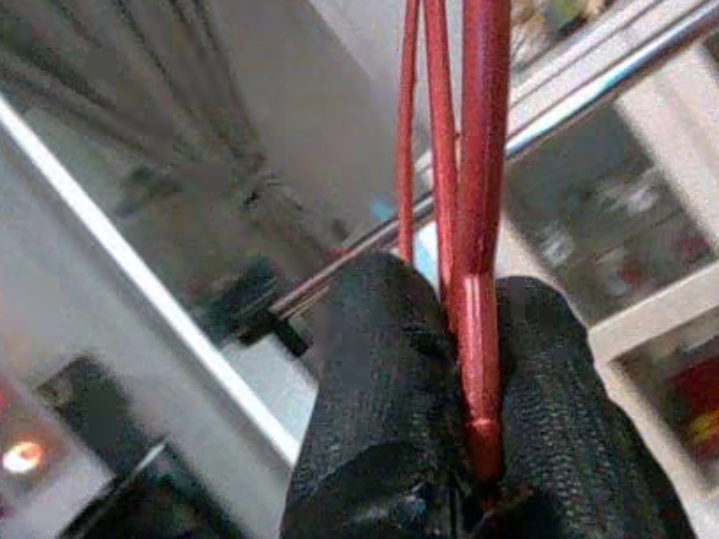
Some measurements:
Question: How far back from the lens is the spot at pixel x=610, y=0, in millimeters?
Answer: 1161 millimeters

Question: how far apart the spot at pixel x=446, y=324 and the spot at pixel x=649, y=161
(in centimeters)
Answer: 105.7 centimeters

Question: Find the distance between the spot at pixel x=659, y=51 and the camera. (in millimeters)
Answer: 412 millimeters

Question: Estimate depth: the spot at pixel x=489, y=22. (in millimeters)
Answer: 66 millimeters

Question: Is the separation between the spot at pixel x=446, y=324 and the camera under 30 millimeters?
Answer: no

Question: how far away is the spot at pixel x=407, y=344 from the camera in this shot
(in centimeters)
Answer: 7.3 centimeters

